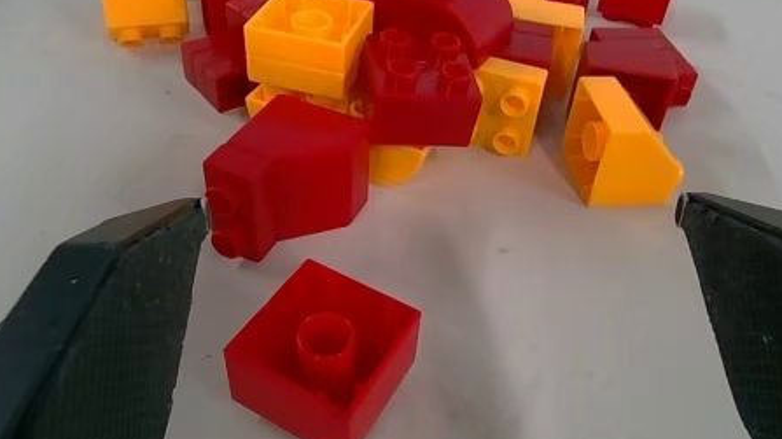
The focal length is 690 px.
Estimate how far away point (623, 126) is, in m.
0.20
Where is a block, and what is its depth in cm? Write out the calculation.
Location: (317, 362)
Opposite edges: (277, 424), (362, 284)
Size in the image = sqrt((362 - 277)^2 + (424 - 284)^2) = 164 px
Physical size: about 3.5 cm
Depth = focal length * physical size / size in the image = 690 * 3.5 / 164 = 14.7 cm
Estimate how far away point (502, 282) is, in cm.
19.6
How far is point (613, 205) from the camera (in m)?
0.22
